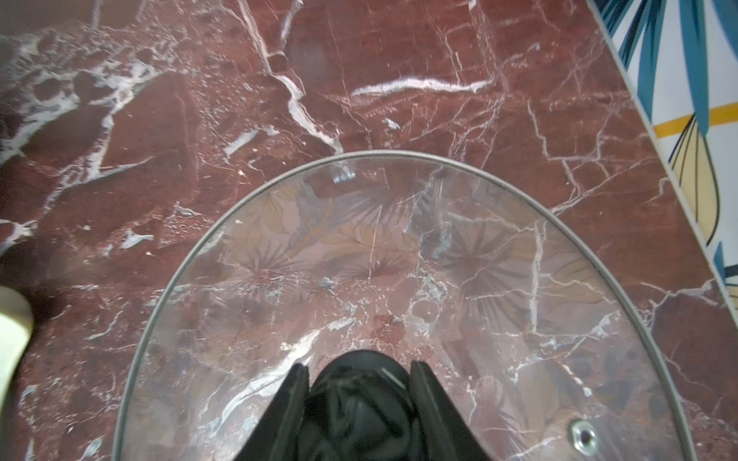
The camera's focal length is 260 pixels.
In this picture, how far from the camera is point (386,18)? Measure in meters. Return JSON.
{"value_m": 0.250}

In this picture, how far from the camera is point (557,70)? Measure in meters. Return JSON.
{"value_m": 0.244}

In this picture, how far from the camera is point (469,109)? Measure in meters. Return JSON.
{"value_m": 0.236}

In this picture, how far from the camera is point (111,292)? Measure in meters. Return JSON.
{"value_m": 0.205}

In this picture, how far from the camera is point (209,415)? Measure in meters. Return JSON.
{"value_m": 0.190}

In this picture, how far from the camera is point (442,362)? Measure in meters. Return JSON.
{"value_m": 0.202}

